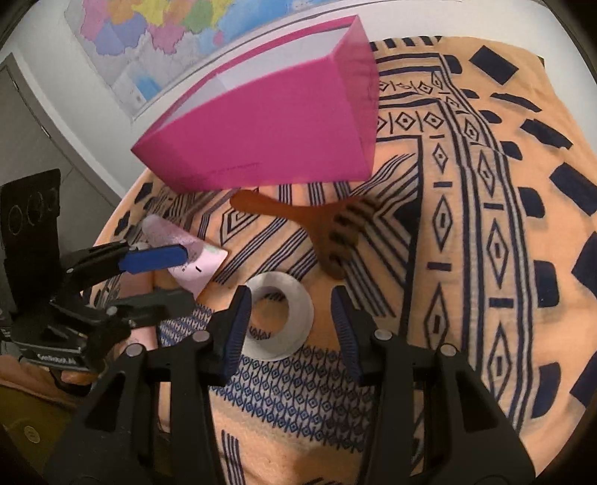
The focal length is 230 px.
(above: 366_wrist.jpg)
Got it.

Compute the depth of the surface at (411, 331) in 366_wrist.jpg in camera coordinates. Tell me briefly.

About 10.1 cm.

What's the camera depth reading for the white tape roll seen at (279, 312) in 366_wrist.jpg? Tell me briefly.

14.3 cm.

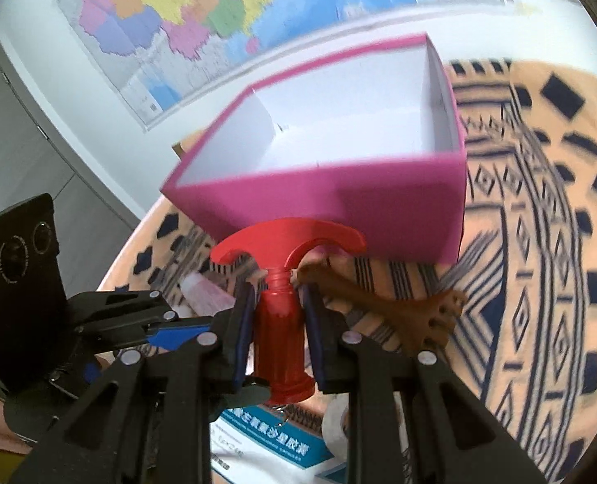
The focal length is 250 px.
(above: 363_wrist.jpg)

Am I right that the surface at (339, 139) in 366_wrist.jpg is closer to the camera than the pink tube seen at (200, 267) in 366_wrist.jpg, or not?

yes

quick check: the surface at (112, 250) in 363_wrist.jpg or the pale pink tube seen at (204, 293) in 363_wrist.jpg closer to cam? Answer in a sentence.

The nearer one is the pale pink tube seen at (204, 293) in 363_wrist.jpg.

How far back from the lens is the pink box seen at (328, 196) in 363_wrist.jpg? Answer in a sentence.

It's 15.6 cm away.

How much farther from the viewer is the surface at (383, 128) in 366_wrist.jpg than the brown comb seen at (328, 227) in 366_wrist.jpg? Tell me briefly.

6.2 cm more distance.

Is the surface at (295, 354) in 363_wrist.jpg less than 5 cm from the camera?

no

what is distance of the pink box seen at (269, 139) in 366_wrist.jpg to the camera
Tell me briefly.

Depth: 17.1 cm.

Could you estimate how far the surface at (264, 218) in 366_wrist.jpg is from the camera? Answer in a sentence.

The surface at (264, 218) in 366_wrist.jpg sits about 20.3 cm away.

